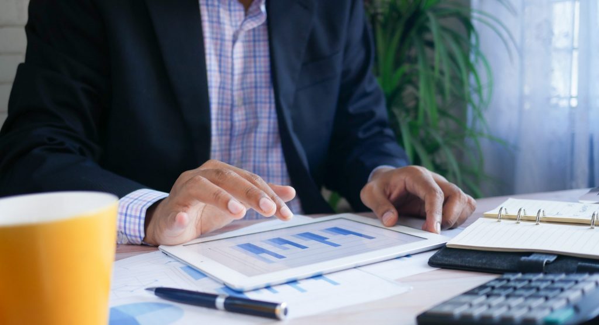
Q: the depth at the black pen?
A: 64.4cm
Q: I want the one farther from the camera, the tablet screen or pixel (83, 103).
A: Pixel (83, 103)
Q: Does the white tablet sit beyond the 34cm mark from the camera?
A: Yes
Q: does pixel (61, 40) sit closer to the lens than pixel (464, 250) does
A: No
